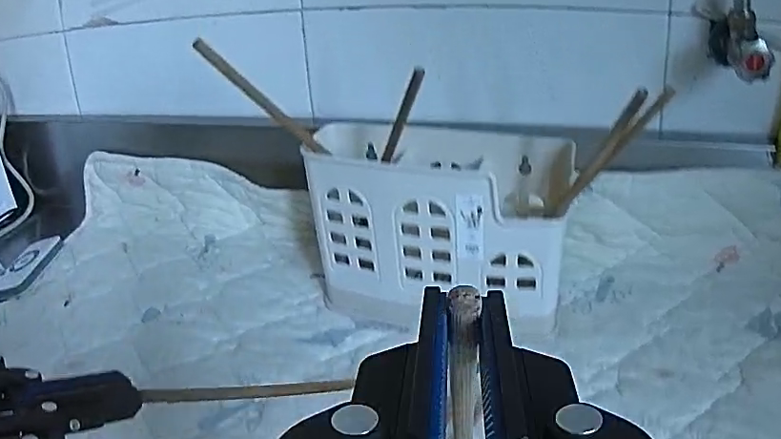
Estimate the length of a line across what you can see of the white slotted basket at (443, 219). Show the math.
True size ≈ 18.8 cm
Edges: (314, 216), (562, 239)
Size in the image = √((562 - 314)² + (239 - 216)²) = 249 px
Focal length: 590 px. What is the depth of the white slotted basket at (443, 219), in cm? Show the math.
Depth = focal length · true size / size in the image = 590 · 18.8 / 249 = 44.5 cm
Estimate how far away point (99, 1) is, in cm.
55.8
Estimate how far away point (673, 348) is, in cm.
41.3
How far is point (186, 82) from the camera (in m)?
0.58
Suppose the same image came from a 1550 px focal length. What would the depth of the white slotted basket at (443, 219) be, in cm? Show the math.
Depth = focal length · true size / size in the image = 1550 · 18.8 / 249 = 117.0 cm
